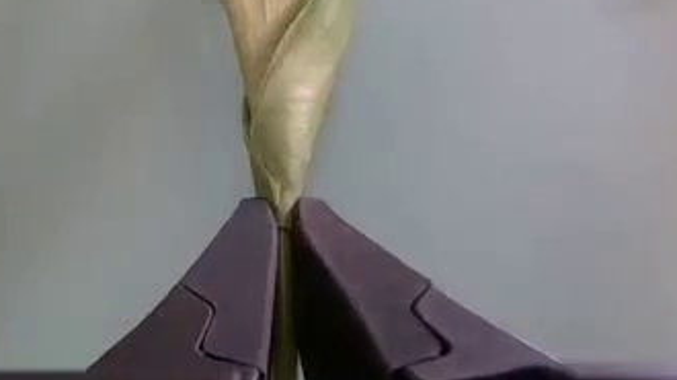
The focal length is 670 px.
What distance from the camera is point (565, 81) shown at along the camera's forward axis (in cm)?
18.2

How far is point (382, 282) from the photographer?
7.8 cm

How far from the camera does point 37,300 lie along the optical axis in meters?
0.137

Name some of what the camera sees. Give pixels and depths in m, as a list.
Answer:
- leaves (277, 23): 0.123 m

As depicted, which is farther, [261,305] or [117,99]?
[117,99]

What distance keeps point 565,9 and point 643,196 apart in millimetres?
54

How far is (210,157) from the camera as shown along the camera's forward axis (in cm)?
15.5

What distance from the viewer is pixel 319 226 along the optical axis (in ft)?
0.311

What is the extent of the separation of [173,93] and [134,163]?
20 mm

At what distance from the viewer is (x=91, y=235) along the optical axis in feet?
0.471

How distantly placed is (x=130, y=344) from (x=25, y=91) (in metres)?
0.111

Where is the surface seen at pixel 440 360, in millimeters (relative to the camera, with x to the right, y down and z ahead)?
(9, 15, 63)

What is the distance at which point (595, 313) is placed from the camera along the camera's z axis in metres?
0.164

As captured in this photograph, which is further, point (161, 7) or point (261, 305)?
point (161, 7)

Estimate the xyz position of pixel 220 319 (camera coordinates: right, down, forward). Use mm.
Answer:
(-12, 13, 68)

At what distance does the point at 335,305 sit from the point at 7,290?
0.304 feet

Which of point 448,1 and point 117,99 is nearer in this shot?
point 117,99

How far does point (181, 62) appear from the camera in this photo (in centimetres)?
16.1
